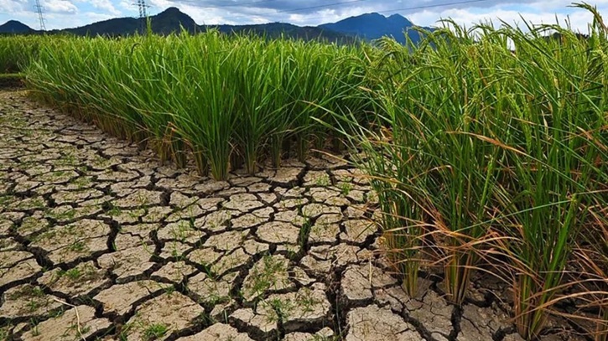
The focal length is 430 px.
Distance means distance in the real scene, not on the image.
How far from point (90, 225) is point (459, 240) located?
158cm

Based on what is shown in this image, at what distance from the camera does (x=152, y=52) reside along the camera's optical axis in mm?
2840

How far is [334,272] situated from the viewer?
1575 mm

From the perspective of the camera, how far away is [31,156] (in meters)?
2.92

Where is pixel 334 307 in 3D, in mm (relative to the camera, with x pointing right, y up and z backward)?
(99, -450, -1421)

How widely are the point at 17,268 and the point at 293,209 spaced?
1136 millimetres

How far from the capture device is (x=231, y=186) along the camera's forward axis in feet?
7.64

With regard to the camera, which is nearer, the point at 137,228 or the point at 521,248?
the point at 521,248

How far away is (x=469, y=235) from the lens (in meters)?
1.28

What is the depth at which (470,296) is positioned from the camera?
1.41 metres

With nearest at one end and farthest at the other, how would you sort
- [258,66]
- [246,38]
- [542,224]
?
[542,224]
[258,66]
[246,38]

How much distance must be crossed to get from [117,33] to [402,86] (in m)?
5.14

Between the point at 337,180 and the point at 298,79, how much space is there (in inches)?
24.1

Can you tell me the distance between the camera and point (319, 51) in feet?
9.25

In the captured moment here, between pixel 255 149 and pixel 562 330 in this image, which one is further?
pixel 255 149

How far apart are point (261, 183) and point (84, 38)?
3.68 metres

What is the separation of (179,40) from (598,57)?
2.52 meters

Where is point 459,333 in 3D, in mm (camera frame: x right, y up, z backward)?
(463, -485, -1279)

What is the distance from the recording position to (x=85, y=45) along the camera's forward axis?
4.02 metres

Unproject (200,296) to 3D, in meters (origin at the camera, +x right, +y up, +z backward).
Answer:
(-0.35, -0.43, -1.47)

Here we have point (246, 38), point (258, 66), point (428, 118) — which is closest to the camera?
point (428, 118)

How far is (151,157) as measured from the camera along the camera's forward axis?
9.25 feet

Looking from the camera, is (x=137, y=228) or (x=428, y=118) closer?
(x=428, y=118)
